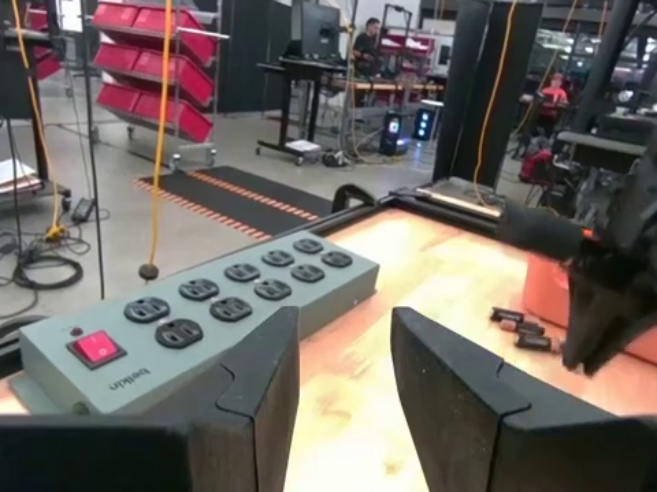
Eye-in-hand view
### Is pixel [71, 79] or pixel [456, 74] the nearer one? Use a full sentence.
In this photo, of pixel [71, 79] and pixel [456, 74], the one closer to the camera is pixel [456, 74].

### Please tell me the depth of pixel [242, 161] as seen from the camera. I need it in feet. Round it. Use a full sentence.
Relative to the camera, pixel [242, 161] sits at a depth of 13 ft.

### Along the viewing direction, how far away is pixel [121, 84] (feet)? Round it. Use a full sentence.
The distance from the camera to pixel [121, 84] is 12 ft.

